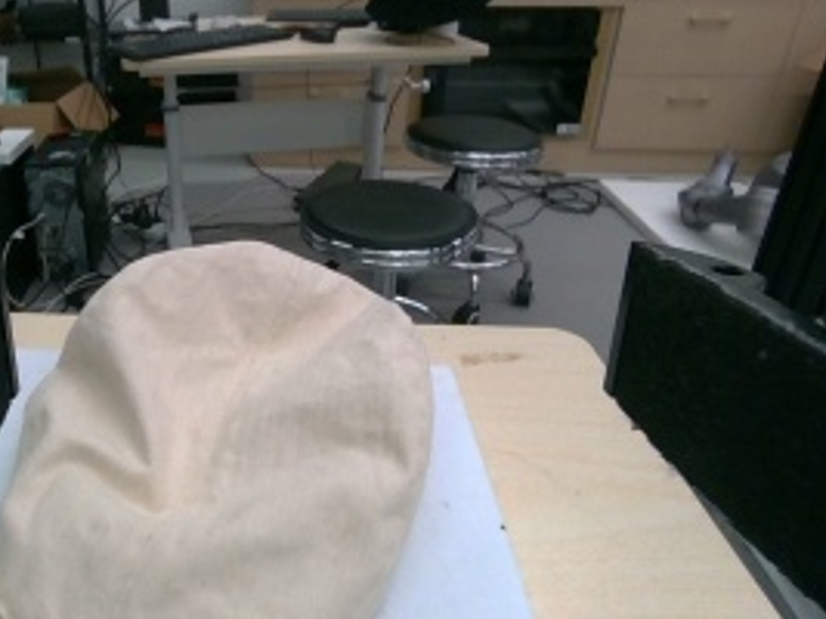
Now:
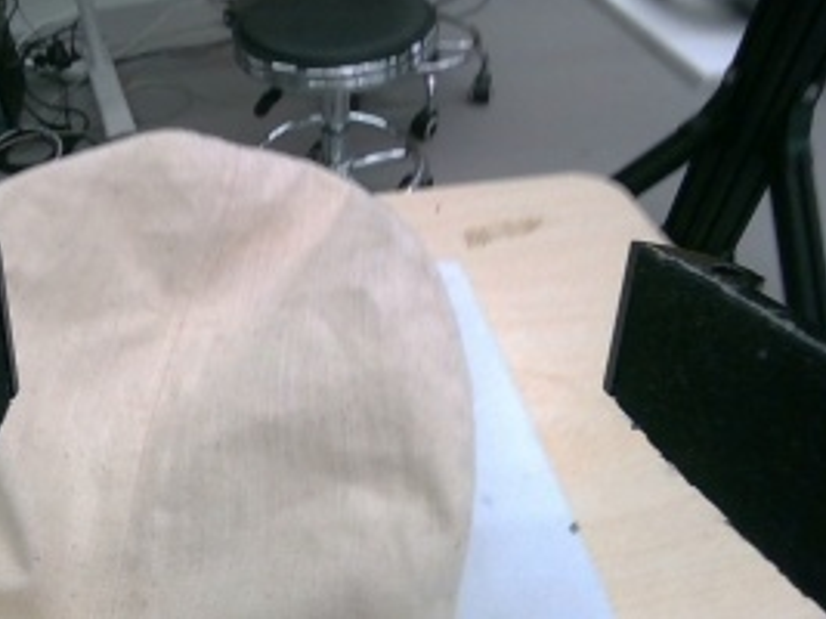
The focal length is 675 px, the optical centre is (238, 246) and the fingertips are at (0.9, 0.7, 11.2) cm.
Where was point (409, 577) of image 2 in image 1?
[379, 490]
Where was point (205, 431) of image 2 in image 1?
[263, 412]
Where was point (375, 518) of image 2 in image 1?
[363, 462]
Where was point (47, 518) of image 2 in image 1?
[160, 446]
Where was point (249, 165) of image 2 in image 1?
[308, 270]
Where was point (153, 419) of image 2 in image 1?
[229, 407]
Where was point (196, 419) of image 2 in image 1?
[258, 406]
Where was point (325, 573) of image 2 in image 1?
[328, 483]
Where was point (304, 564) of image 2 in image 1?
[316, 480]
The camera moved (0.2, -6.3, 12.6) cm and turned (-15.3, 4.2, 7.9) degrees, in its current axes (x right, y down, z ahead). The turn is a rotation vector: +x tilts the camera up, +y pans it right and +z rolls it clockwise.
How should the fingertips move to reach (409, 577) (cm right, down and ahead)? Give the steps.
Match in image 1: (379, 490)
Lens distortion: small
Corrected for the turn = (379, 490) rotated by (15.3, -4.2, -7.9) degrees = (340, 282)
Disparity in y = 282 − 577 = -295 px
Pixels from centre = 282 − 246 = 36 px
Depth = (focal length × move down − pixels from centre × move ahead) / disparity = (675 × (-6.3) − 36 × 12.6) / (-295) = (-4252.5 − 453.6) / (-295) = -4706.1 / (-295) = 16.0 cm
Right of the camera = (x − centre x) × depth / focal length = (409 − 238) × 16.0 / 675 = 4.1 cm
Down from the camera = (y − centre y) × depth / focal length = (577 − 246) × 16.0 / 675 = 7.8 cm
From the fingertips = (right, down, depth) − fingertips = (4.1, 7.8, 16.0) − (0.9, 0.7, 11.2) = (3.2, 7.1, 4.8) cm
Between the fingers? no
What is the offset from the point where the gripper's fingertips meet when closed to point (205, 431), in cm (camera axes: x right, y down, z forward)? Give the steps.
Match in image 1: (263, 412)
Lens distortion: small
Corrected for the turn = (263, 412) rotated by (15.3, -4.2, -7.9) degrees = (223, 227)
Disparity in y = 227 − 431 = -204 px
Pixels from centre = 227 − 246 = -19 px
Depth = (focal length × move down − pixels from centre × move ahead) / disparity = (675 × (-6.3) − (-19) × 12.6) / (-204) = (-4252.5 − (-239.4)) / (-204) = -4013.1 / (-204) = 19.7 cm
Right of the camera = (x − centre x) × depth / focal length = (205 − 238) × 19.7 / 675 = -1.0 cm
Down from the camera = (y − centre y) × depth / focal length = (431 − 246) × 19.7 / 675 = 5.4 cm
From the fingertips = (right, down, depth) − fingertips = (-1.0, 5.4, 19.7) − (0.9, 0.7, 11.2) = (-1.9, 4.7, 8.5) cm
Between the fingers? no
